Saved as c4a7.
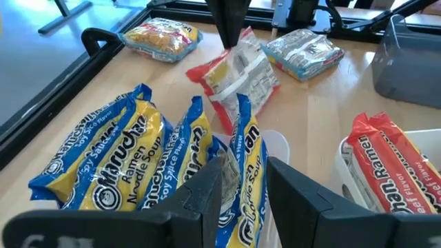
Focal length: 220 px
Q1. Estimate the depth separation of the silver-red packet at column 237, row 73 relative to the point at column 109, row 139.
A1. 109 millimetres

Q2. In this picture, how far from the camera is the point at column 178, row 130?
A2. 185 millimetres

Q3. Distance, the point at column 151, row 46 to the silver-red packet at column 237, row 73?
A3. 216 millimetres

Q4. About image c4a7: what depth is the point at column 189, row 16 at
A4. 547 millimetres

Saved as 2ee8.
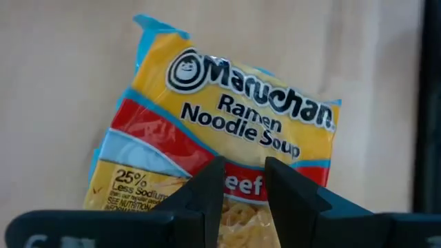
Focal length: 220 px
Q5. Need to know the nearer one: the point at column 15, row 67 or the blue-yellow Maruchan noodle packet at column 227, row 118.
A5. the blue-yellow Maruchan noodle packet at column 227, row 118

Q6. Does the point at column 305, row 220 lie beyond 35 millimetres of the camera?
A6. yep

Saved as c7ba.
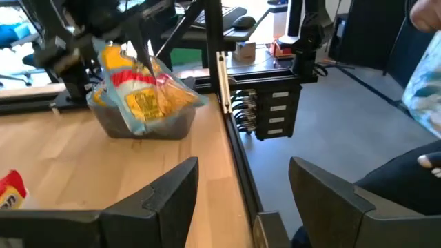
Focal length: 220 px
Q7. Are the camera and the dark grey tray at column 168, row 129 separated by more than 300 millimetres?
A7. yep

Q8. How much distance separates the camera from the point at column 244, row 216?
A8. 319 millimetres

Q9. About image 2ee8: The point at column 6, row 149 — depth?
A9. 118 millimetres

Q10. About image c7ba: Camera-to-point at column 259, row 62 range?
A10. 2709 millimetres

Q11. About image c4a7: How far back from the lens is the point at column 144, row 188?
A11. 190 millimetres

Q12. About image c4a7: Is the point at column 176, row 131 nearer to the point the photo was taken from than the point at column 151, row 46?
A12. yep

